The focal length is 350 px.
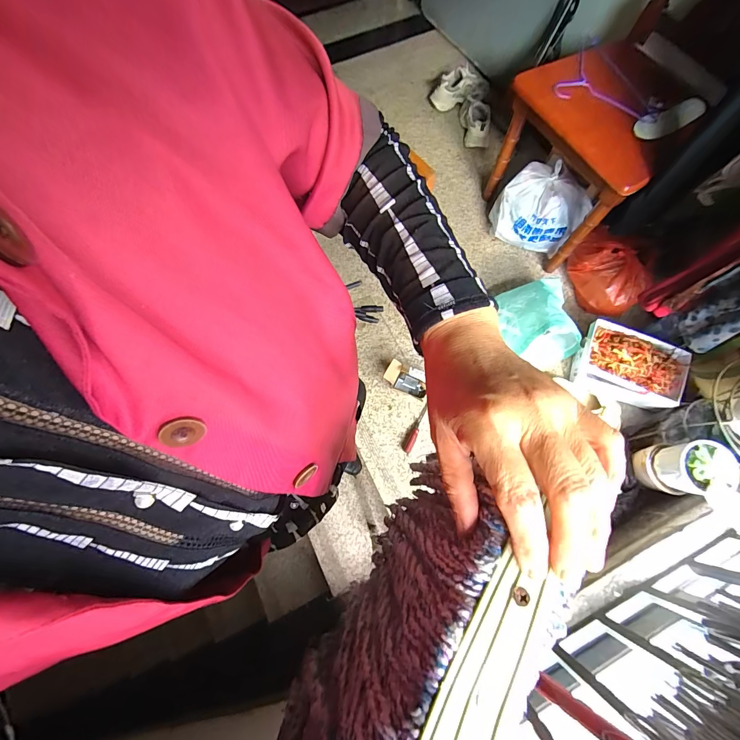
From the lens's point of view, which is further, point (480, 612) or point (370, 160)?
point (370, 160)

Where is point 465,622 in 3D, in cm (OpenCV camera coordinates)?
(4.8, 12.6, 17.4)

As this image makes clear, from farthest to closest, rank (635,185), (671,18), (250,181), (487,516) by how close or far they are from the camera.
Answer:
(671,18) → (635,185) → (487,516) → (250,181)

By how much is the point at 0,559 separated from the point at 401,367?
100.1 cm

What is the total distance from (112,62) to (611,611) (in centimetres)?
99.4

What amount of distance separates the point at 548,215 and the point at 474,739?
1.283m

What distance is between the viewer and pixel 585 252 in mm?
1103

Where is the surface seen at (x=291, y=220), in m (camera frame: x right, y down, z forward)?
(-0.042, -0.081, 0.189)

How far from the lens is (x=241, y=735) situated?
3.363 ft

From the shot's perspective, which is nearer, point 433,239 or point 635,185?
point 433,239

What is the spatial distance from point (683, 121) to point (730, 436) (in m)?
0.801

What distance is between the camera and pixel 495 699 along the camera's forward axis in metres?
0.165

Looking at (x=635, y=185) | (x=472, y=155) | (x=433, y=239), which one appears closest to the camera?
(x=433, y=239)

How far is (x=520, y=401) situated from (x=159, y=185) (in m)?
0.193

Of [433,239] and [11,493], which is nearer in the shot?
[11,493]

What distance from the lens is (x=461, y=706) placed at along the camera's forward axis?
16.2 cm

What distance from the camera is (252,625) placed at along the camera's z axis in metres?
1.265

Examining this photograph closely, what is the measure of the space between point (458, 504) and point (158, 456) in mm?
161

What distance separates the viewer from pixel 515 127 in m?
1.081

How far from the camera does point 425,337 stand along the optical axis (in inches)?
9.37

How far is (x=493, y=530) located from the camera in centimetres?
19.0

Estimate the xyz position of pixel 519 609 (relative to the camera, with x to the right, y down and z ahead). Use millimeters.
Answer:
(74, 119, 174)

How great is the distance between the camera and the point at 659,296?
0.882 metres
